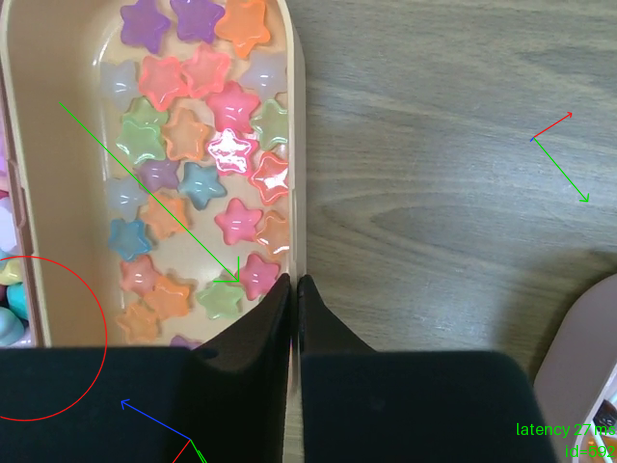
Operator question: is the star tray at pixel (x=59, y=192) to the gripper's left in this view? yes
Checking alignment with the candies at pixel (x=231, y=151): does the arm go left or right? left
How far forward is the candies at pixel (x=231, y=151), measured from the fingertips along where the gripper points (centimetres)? 5.4 cm
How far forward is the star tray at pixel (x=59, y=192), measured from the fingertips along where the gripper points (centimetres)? 3.5 cm
